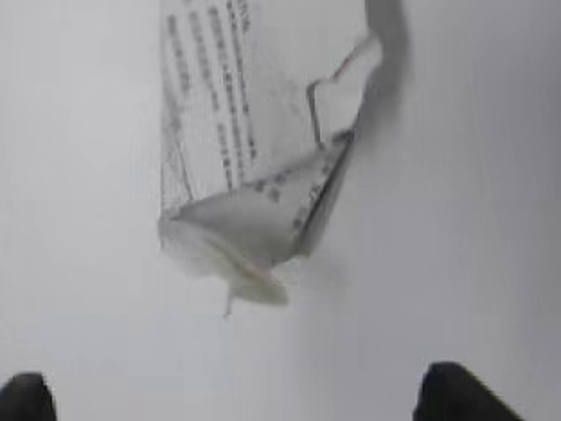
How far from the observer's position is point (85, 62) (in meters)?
0.20

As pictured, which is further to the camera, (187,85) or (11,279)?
(11,279)

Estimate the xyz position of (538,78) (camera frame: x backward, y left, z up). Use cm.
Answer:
(-20.1, -5.7, 2.9)

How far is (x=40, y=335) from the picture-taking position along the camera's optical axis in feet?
0.73

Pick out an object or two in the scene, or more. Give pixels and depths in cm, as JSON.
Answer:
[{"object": "waste paper", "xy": [261, 107], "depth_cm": 18.8}]

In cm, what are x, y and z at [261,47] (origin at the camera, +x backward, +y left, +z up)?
(-18.9, 0.4, 3.5)

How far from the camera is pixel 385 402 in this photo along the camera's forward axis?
22.5cm

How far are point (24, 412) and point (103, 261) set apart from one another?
0.12 meters

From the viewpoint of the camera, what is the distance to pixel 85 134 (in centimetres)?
20.9

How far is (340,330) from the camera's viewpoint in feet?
0.72

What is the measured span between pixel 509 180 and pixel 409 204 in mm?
23

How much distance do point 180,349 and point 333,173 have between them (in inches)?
2.37

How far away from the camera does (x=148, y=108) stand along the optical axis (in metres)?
0.21

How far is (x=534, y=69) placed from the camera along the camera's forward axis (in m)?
0.20

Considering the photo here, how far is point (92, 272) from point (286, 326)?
50 millimetres

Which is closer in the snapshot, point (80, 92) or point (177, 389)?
point (80, 92)

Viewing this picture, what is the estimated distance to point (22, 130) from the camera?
20.9 centimetres
